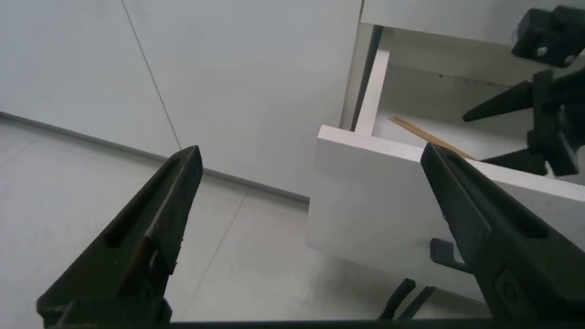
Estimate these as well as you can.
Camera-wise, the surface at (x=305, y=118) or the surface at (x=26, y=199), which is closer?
surface at (x=305, y=118)
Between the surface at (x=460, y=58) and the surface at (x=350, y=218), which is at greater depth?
surface at (x=460, y=58)
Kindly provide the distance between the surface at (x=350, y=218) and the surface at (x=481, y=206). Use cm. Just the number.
25.4
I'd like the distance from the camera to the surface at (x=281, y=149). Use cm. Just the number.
60.5
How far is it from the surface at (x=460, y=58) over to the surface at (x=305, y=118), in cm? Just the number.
33.1
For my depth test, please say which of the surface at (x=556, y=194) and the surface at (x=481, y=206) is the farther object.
surface at (x=556, y=194)
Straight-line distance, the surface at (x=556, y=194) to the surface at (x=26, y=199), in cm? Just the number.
108.6
